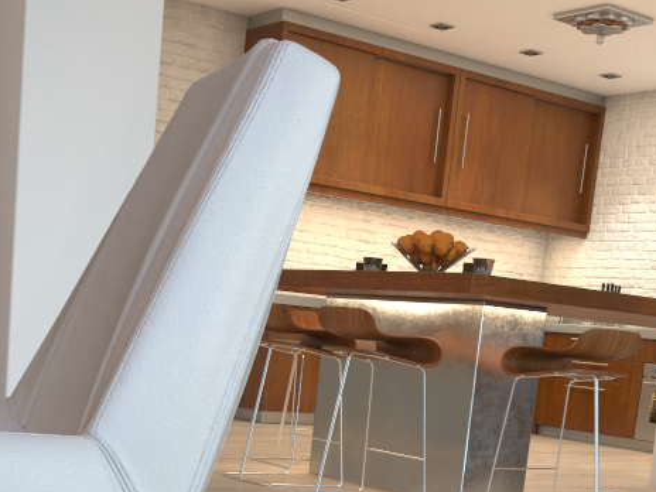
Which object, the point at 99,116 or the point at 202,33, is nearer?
the point at 99,116

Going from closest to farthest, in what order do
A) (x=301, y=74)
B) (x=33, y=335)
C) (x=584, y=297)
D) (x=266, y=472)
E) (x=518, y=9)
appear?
1. (x=301, y=74)
2. (x=33, y=335)
3. (x=584, y=297)
4. (x=266, y=472)
5. (x=518, y=9)

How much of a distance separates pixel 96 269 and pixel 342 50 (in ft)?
25.2

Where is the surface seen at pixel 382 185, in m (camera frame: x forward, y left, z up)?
(9.68, -0.40, 0.42)

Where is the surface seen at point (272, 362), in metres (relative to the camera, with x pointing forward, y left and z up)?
(8.78, 0.39, -0.80)

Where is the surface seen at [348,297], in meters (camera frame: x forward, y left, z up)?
(5.76, -0.09, -0.23)

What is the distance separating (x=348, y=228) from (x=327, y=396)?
427 centimetres

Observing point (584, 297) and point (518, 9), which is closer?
point (584, 297)

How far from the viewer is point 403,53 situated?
31.8 ft

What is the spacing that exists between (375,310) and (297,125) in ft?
13.4

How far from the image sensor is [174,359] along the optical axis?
1406 millimetres

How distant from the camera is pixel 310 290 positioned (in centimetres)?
572

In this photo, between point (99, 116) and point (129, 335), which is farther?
point (99, 116)

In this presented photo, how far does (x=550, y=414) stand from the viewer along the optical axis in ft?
33.5

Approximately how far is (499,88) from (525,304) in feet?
17.7

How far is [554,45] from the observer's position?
375 inches

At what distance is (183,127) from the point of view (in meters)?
1.81

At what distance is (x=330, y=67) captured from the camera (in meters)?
1.58

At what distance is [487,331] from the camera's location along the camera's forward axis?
16.7 ft

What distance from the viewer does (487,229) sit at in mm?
10895

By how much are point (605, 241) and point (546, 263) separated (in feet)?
2.12

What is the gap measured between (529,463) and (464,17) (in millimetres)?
3117

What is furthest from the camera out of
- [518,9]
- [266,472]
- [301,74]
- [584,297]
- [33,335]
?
[518,9]
